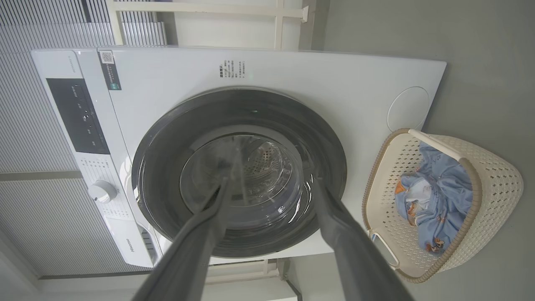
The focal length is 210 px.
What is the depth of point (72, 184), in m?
1.22
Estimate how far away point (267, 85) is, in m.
0.39
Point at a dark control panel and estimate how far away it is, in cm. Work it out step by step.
Pixel: (77, 116)
Endpoints: (64, 78), (94, 153)
Span in the image = sqrt((94 - 64)^2 + (153 - 78)^2) = 81 px
Actual span: about 14.7 cm
Depth = focal length * actual span / span in the image = 210 * 14.7 / 81 = 38.1 cm
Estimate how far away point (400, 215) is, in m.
0.52
